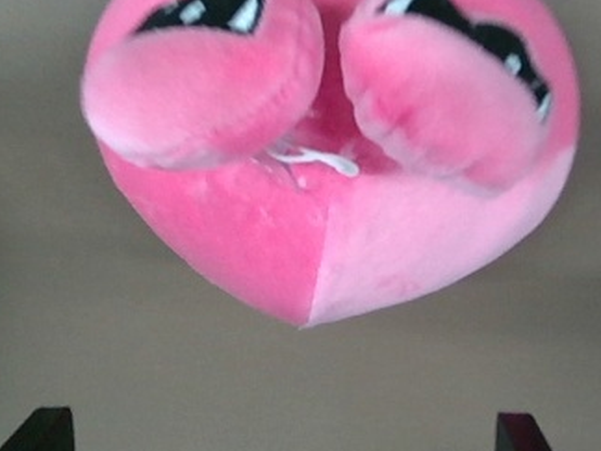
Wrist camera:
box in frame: Nope
